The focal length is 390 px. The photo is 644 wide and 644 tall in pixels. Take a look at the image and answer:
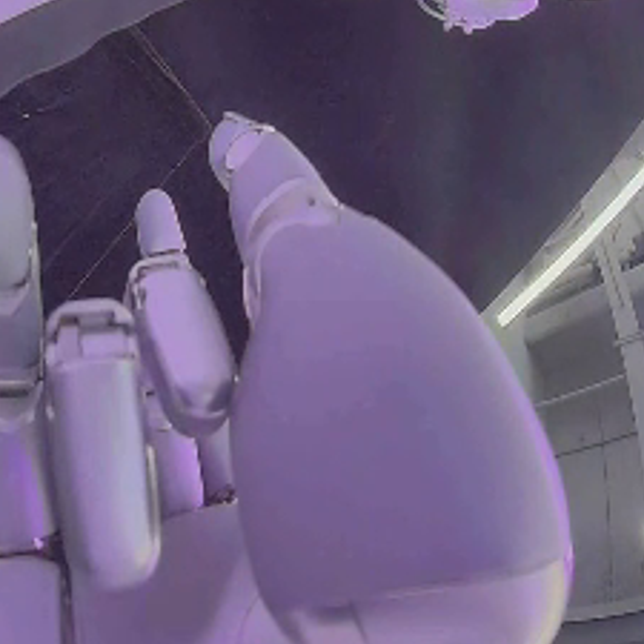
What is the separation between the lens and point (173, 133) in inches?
35.42

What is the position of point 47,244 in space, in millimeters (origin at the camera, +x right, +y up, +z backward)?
(-537, 112, -627)

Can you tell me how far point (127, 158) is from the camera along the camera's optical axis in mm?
788

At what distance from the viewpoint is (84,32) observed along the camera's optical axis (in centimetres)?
25.2

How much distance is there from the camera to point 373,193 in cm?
102.7

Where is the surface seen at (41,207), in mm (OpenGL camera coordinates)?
(-552, 173, -618)

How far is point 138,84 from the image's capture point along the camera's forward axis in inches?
32.10

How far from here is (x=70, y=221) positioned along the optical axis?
671 millimetres

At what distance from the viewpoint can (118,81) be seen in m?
0.768

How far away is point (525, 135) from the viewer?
0.931 meters

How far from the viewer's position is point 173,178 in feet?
2.922

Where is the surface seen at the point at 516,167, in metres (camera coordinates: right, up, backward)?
(0.560, 0.334, -0.992)
